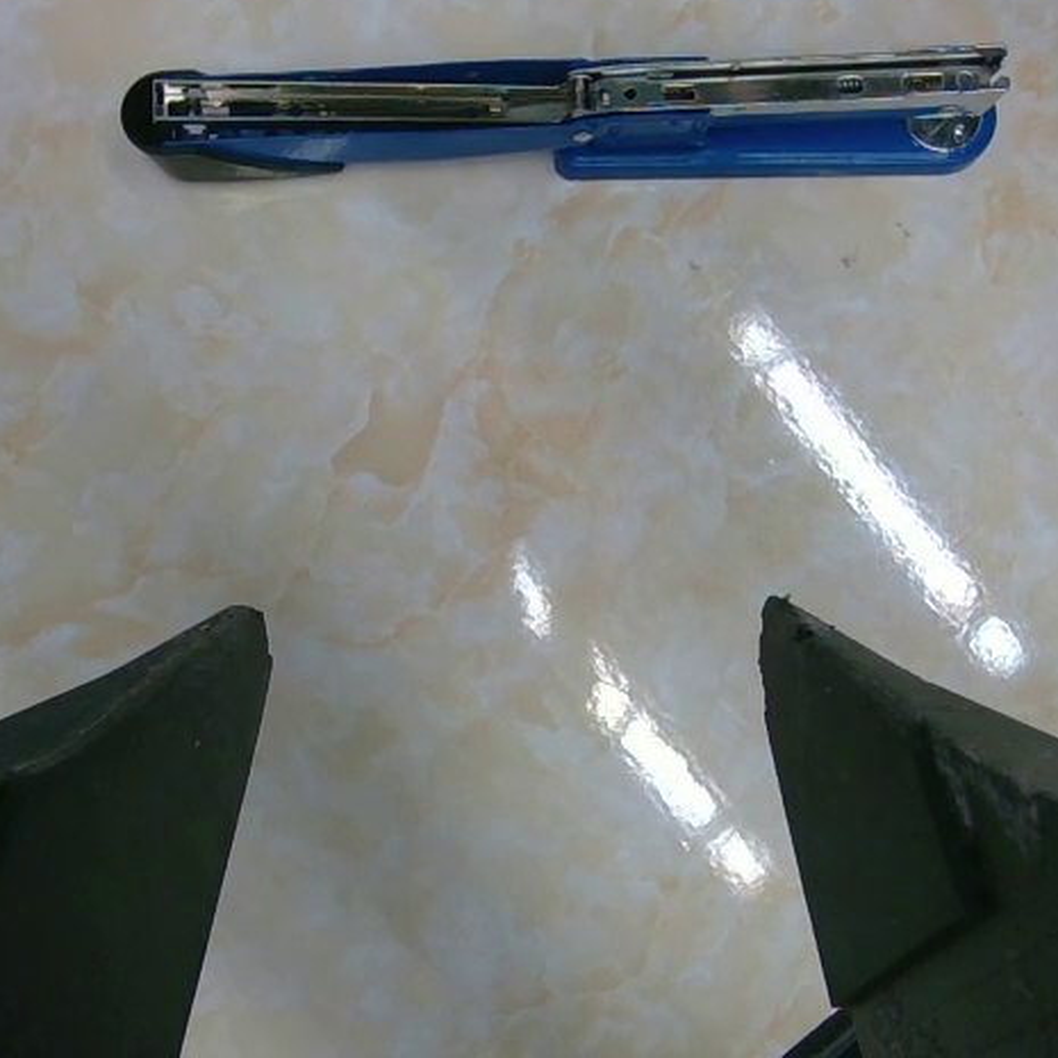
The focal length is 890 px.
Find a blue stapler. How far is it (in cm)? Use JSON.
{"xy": [908, 112], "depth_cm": 29.1}
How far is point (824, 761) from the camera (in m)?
0.115
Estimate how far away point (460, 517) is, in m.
0.299
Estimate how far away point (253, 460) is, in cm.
29.7
